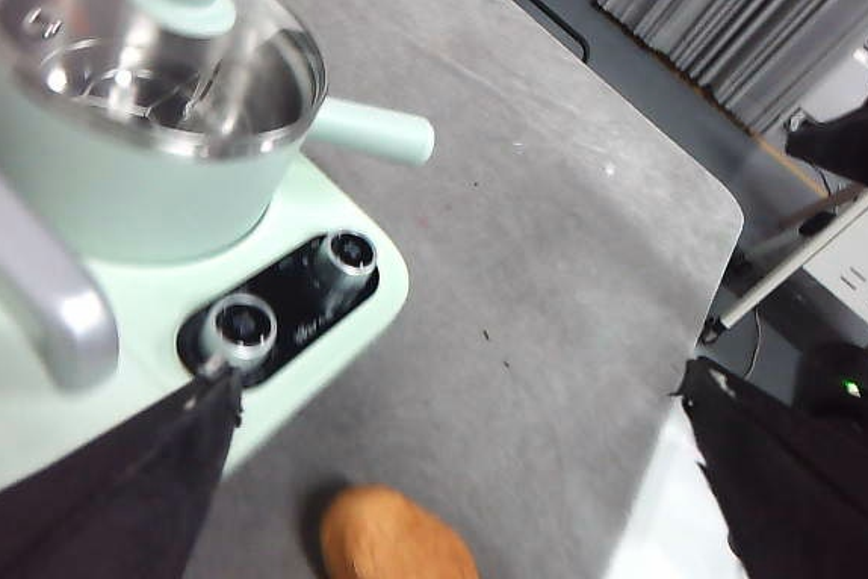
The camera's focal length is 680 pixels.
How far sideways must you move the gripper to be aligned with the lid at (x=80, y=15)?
left: 7.1 inches
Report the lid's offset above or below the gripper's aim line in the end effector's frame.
up: 1.8 inches
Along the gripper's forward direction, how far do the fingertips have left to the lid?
approx. 9.0 inches
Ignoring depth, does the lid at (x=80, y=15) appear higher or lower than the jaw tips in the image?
higher
